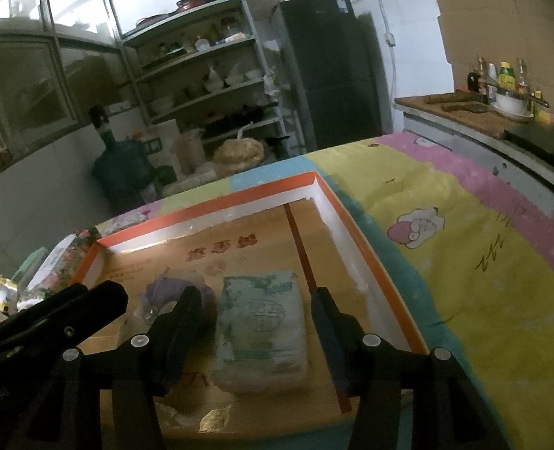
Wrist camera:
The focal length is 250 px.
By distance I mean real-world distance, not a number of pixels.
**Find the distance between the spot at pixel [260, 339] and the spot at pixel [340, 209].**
about 12.2 centimeters

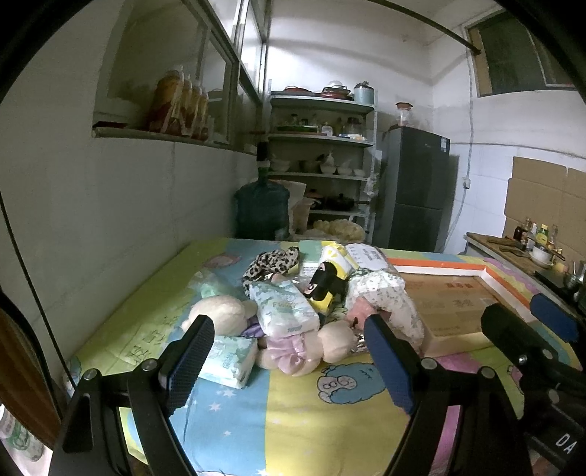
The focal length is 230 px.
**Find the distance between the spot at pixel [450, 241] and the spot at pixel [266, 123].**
about 221.5 centimeters

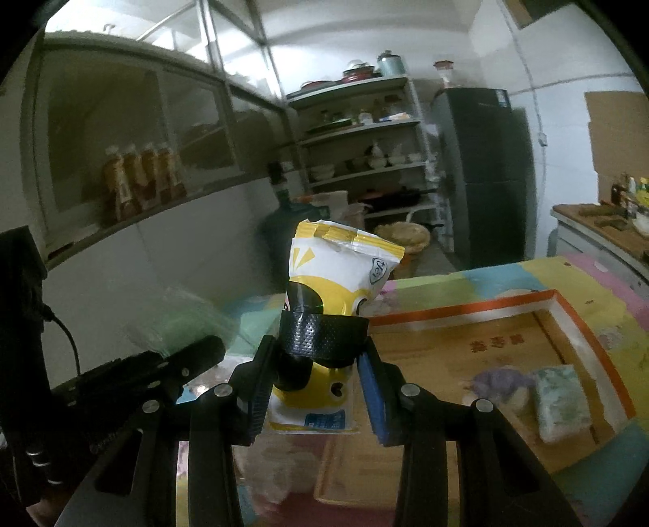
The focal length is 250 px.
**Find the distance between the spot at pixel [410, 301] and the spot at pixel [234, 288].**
about 61.9 centimeters

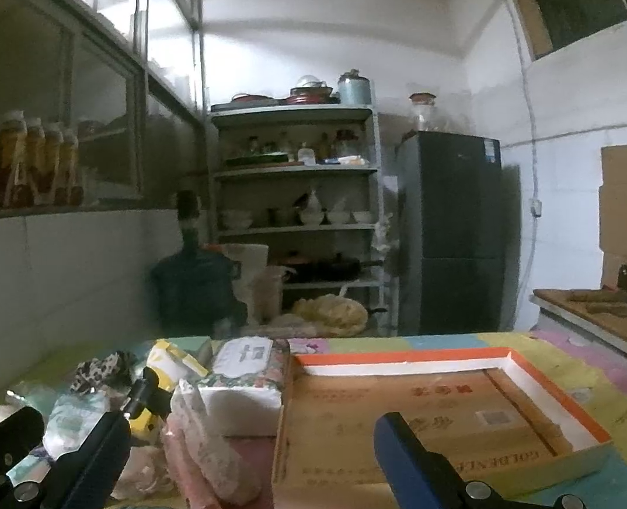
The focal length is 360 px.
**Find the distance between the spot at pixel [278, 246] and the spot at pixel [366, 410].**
about 200.5 centimeters

